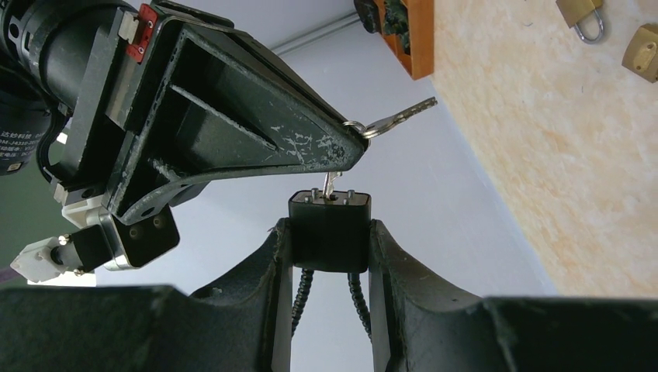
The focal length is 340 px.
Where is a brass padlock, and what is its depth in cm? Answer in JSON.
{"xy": [640, 60], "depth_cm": 27.2}
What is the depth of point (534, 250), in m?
0.62
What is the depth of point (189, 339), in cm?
3.5
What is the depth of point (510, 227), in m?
0.67
